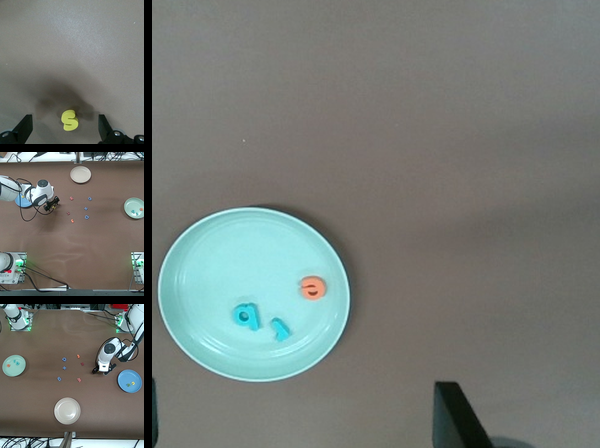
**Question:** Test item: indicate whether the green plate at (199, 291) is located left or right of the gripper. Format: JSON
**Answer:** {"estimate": "left"}

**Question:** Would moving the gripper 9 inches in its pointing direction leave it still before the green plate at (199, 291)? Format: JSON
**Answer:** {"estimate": true}

